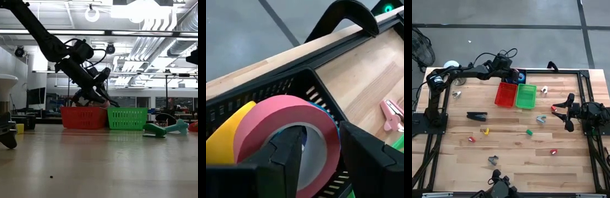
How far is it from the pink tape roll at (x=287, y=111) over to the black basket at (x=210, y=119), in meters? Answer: 0.076
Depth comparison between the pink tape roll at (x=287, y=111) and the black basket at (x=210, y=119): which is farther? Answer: black basket
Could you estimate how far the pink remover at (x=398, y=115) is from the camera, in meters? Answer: 0.264
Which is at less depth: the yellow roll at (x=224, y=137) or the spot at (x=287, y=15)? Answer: yellow roll at (x=224, y=137)
